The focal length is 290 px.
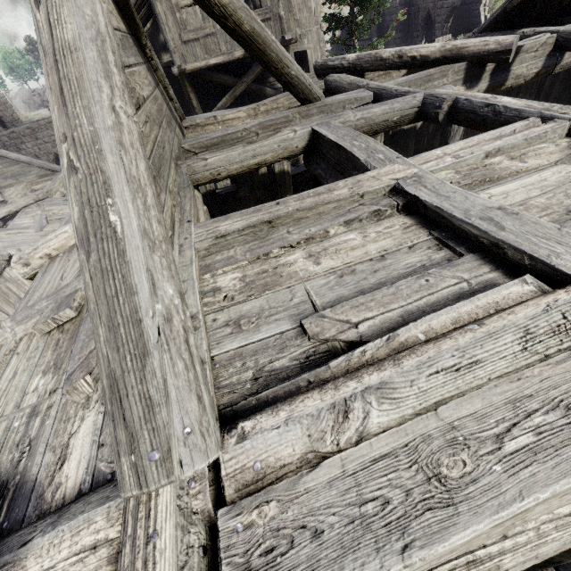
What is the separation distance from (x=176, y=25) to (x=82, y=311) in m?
13.3

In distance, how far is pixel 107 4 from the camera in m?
3.43

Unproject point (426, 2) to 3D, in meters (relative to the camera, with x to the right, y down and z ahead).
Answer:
(11.07, -22.18, 22.36)

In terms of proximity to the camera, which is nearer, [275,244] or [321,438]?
[321,438]

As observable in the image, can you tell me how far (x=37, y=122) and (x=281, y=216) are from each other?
30784 millimetres

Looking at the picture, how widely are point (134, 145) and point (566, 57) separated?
10.1m

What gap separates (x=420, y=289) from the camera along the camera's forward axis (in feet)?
6.34

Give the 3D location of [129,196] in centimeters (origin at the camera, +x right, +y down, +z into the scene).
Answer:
(-80, -45, 146)

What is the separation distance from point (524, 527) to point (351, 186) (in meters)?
2.77

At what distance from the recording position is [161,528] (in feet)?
3.59

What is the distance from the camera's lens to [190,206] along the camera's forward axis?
3283mm

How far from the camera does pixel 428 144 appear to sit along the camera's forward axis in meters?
10.1

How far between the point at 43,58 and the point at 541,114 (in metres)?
4.77

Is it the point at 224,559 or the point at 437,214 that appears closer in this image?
the point at 224,559

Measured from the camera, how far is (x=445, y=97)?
173 inches

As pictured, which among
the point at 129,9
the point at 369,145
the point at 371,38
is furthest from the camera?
the point at 371,38

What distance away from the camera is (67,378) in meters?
1.78

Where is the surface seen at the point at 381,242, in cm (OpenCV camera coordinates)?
(82, -37, 245)

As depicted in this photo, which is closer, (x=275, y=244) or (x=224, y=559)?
(x=224, y=559)

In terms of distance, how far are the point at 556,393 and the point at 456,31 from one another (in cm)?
3461

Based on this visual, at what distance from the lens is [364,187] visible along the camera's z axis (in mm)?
2930

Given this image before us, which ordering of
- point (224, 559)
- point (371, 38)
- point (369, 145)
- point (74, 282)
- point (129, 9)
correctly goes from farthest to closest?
point (371, 38) > point (129, 9) > point (369, 145) > point (74, 282) > point (224, 559)

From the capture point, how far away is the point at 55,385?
86.9 inches
